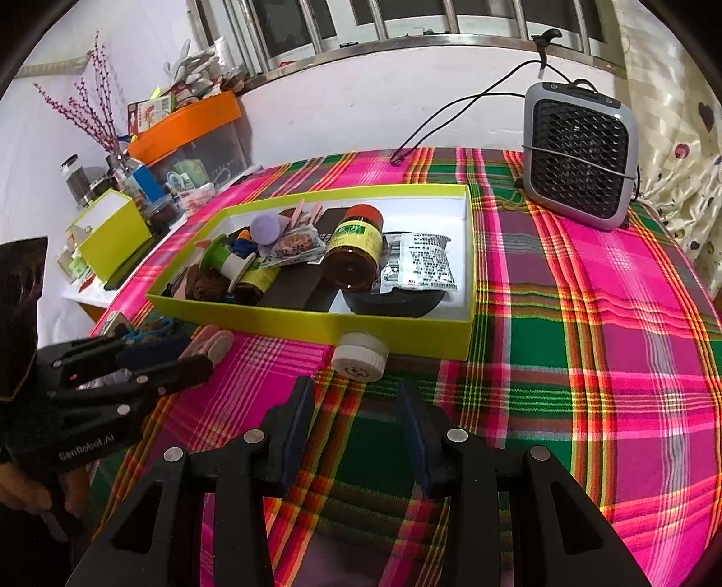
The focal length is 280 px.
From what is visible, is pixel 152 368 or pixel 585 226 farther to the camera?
pixel 585 226

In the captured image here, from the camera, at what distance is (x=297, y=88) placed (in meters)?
0.460

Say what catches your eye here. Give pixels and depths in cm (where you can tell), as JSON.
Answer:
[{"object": "yellow box", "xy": [113, 235]}, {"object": "white round jar", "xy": [361, 357], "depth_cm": 13.0}, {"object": "orange-lidded bin", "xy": [190, 122], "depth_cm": 37.8}, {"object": "grey heater", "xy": [580, 158]}, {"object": "clip", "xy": [212, 343], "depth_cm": 16.8}, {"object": "yellow-green box", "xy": [316, 321], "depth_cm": 15.0}]

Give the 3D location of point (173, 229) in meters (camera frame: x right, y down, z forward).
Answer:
(-0.351, -0.153, 0.426)

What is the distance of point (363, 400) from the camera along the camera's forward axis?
0.462 feet

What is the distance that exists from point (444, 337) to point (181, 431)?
0.572 ft

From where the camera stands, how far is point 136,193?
45.8cm

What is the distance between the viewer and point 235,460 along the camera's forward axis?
6.4cm

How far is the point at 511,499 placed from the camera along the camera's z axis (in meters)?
0.063

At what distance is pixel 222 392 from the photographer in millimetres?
161

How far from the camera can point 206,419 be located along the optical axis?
15.0cm

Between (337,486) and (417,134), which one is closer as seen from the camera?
(337,486)

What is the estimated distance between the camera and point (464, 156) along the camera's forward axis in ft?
1.154

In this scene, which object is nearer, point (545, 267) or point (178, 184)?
point (545, 267)

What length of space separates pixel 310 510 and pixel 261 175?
22.23 inches

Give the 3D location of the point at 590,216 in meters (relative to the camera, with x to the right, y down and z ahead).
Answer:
(0.216, -0.088, 0.181)

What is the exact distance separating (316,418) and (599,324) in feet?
0.607

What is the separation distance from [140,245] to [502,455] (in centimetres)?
61.6
